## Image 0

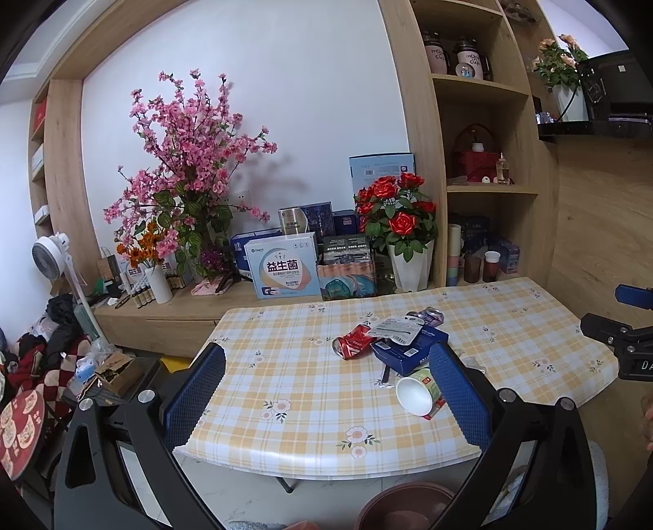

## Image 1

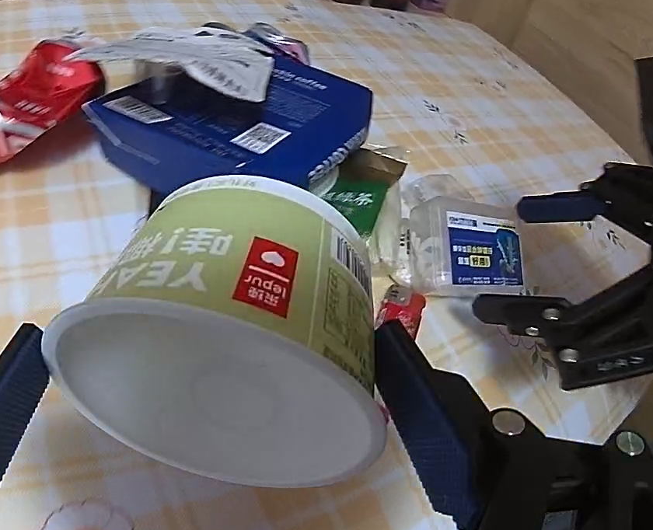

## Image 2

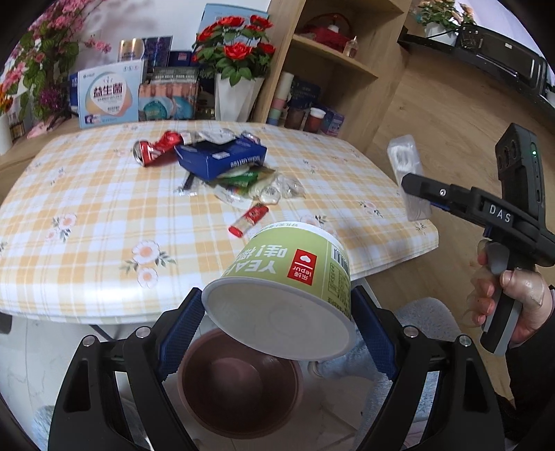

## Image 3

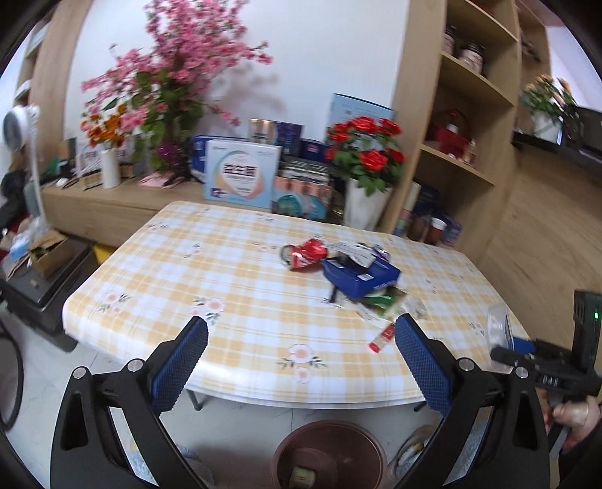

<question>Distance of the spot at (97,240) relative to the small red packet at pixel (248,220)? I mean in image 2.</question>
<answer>23.6 centimetres</answer>
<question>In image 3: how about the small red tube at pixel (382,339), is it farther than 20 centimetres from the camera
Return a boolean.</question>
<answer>true</answer>
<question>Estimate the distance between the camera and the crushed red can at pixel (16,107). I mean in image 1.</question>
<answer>20.8 centimetres</answer>
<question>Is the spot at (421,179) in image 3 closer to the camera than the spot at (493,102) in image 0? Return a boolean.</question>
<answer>false</answer>
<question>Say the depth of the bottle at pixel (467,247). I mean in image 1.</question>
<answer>26.4 centimetres</answer>
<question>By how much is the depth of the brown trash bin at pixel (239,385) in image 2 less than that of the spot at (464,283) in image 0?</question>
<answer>36.3 centimetres</answer>
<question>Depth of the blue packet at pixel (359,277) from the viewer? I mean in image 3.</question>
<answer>46.1 centimetres</answer>
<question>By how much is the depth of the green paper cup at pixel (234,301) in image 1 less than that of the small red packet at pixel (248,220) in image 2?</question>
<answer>24.3 centimetres</answer>
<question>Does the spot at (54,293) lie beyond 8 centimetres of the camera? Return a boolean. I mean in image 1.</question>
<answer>true</answer>
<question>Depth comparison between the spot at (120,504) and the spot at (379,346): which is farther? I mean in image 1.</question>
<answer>the spot at (120,504)</answer>
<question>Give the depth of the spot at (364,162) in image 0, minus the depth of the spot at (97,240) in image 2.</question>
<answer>73.3 centimetres</answer>
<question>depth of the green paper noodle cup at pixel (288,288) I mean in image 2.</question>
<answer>8.0 centimetres</answer>
